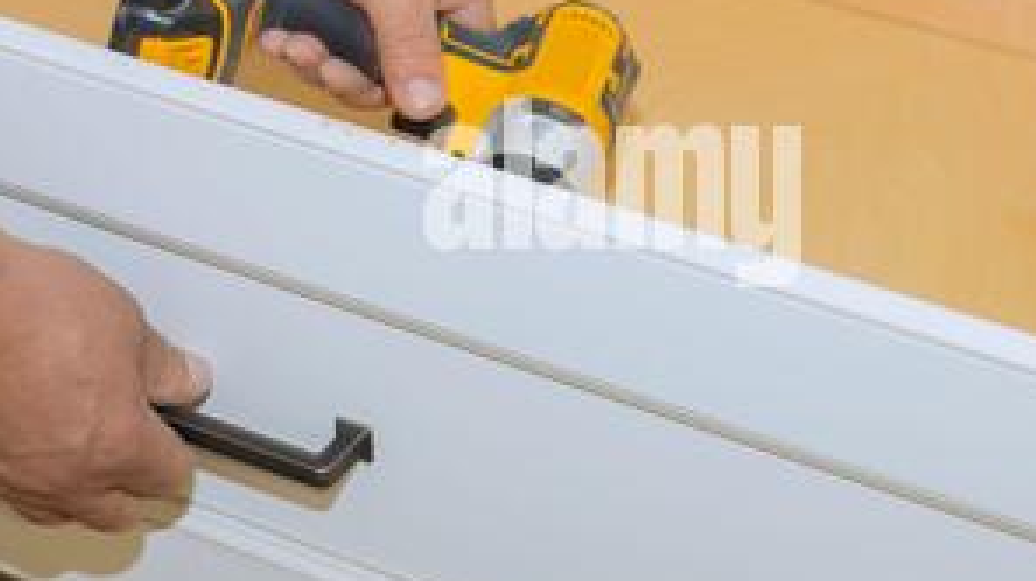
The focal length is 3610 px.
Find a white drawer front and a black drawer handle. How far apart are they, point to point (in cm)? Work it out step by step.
White drawer front: at (628, 523), depth ≈ 126.5 cm
Black drawer handle: at (274, 449), depth ≈ 129.9 cm
Difference across the image ≈ 12.9 cm
Depth difference = 129.9 - 126.5 = 3.4 cm
Straight-line distance = √(difference across the image² + depth difference²) = √(12.9² + 3.4²) = 13.3 cm
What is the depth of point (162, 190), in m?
1.272
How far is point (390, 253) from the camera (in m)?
1.236
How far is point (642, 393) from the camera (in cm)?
122.6
